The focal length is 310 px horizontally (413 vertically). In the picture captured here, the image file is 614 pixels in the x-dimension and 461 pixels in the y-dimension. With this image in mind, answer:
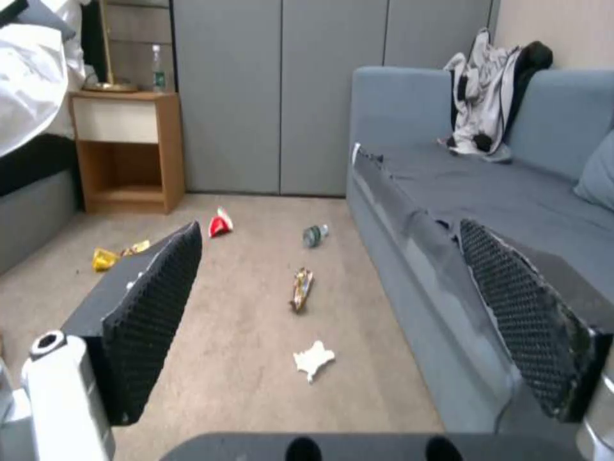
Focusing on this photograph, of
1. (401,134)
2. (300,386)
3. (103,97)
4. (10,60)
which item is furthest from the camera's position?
(401,134)

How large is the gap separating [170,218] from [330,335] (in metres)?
0.99

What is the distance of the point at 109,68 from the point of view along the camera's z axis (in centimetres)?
148.3

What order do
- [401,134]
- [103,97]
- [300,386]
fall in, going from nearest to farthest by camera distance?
[300,386] → [103,97] → [401,134]

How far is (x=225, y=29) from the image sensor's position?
1622 mm

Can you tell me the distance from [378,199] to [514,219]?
43.7 cm

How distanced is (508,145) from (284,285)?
107.6cm

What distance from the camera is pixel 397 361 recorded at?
2.697 feet

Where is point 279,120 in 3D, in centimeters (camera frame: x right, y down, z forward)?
(-16.3, -46.4, 175.2)

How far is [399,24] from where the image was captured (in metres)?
1.64

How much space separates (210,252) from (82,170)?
737 millimetres

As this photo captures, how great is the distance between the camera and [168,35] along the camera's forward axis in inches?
63.79

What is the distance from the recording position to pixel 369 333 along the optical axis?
2.988ft

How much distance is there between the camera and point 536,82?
1.21 metres

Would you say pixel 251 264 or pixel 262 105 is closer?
pixel 251 264

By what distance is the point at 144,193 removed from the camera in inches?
61.06

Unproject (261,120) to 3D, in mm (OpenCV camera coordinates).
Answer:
(-268, -466, 1748)

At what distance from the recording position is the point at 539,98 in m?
1.19

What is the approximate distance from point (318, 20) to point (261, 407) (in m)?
1.48

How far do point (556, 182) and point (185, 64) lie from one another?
1718mm

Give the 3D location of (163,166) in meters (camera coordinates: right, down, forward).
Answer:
(-0.697, -0.230, 1.480)

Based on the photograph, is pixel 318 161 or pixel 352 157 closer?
pixel 352 157

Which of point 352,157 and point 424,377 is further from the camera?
point 352,157
